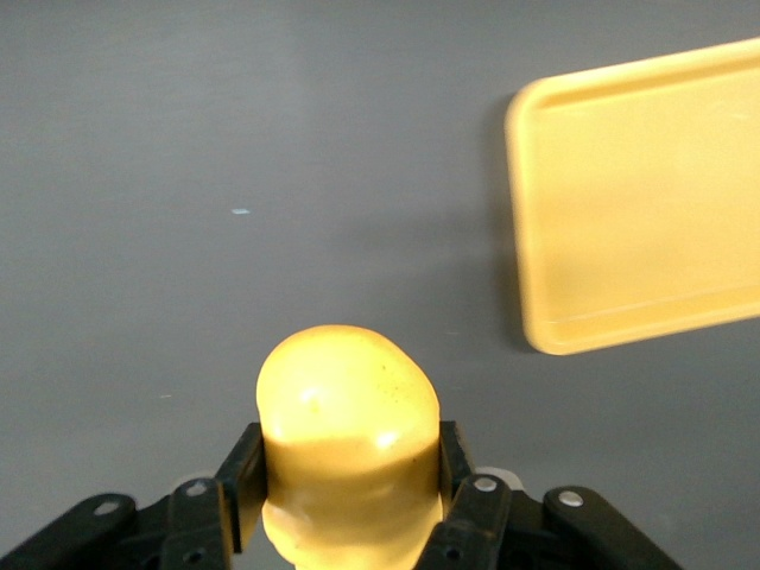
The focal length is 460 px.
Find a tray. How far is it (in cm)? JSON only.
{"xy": [634, 157], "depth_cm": 43.1}
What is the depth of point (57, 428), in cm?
47.8
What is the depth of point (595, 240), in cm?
45.3
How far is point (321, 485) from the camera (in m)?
0.136
